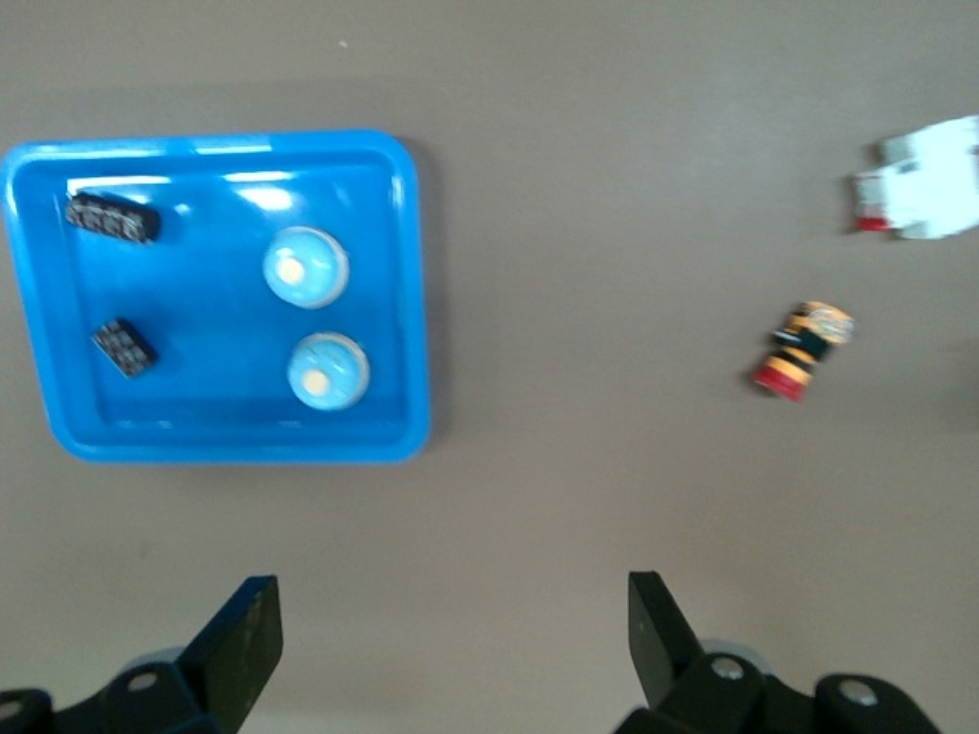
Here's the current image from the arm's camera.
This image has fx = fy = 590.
How much reach is still needed along the approach axis to get level with the blue tray at pixel <216, 401> in cm?

Along the tool axis, the blue tray at pixel <216, 401> sits beyond the tool tip by 36.5 cm.

The blue tray at pixel <216, 401> is to the right of the end effector, true?

nope

